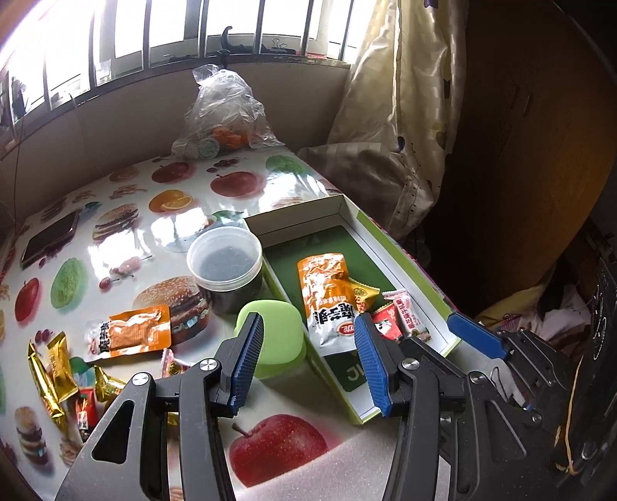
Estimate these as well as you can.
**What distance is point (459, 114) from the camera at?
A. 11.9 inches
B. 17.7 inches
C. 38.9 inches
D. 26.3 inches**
B.

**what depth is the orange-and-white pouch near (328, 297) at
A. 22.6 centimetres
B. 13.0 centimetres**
A.

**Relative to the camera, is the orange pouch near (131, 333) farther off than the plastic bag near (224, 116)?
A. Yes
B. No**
B.

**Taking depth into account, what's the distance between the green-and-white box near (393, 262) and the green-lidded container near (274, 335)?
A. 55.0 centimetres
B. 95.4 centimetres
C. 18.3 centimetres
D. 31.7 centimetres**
C.

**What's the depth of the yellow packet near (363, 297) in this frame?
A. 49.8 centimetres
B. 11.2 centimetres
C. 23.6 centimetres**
C.

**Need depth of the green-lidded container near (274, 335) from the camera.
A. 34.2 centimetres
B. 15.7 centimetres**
B.

